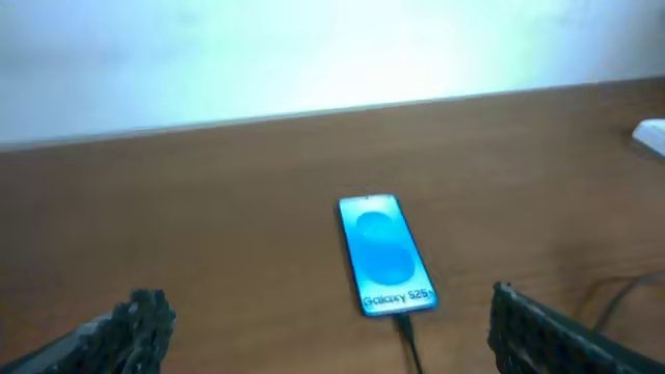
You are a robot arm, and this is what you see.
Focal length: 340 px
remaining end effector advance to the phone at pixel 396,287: 0.190 meters.
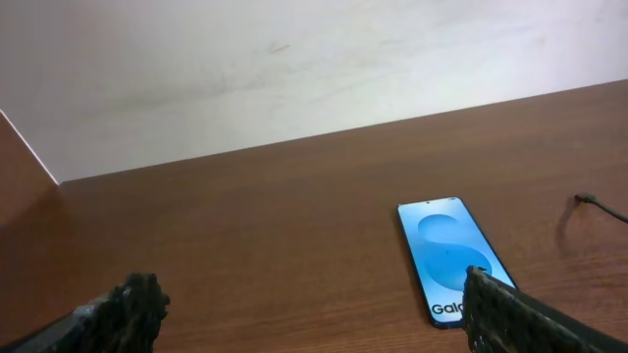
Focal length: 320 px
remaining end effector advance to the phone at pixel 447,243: 0.187 meters.
